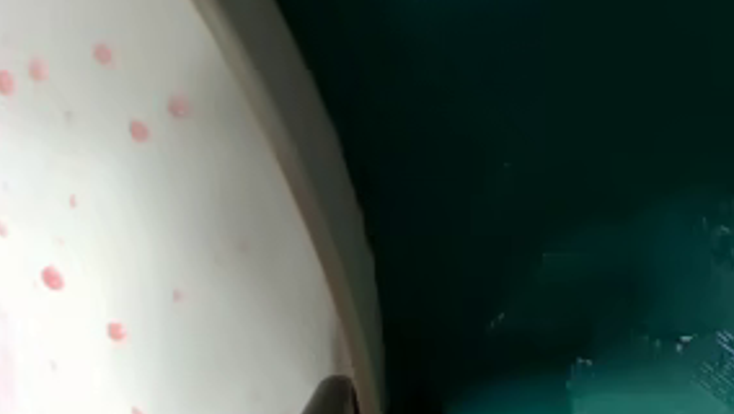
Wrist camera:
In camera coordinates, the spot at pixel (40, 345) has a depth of 12 cm.
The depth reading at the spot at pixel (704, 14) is 7 cm.
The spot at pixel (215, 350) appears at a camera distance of 10 cm.
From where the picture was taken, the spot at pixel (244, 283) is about 10 cm away.
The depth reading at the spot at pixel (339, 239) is 9 cm.
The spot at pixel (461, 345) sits 10 cm from the camera.
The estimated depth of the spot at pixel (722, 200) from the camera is 8 cm.
